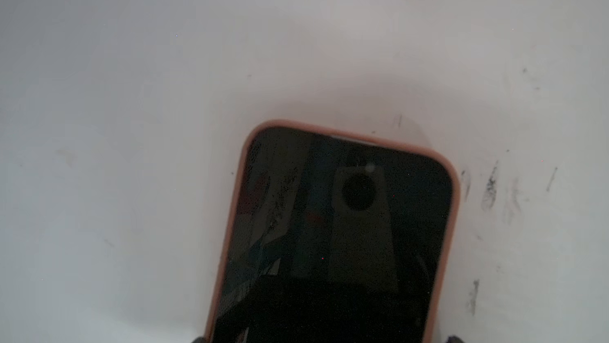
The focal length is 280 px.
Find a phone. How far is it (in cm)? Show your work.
Position in the image: (344, 205)
Opposite edges: (218, 274), (434, 318)
Size in the image = sqrt((434 - 218)^2 + (318 - 274)^2) = 220 px
True size ≈ 7.4 cm
Distance from the camera = focal length * true size / size in the image = 280 * 7.4 / 220 = 9.4 cm
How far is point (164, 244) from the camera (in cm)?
10.4
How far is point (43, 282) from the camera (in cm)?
10.7
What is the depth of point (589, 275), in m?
0.094
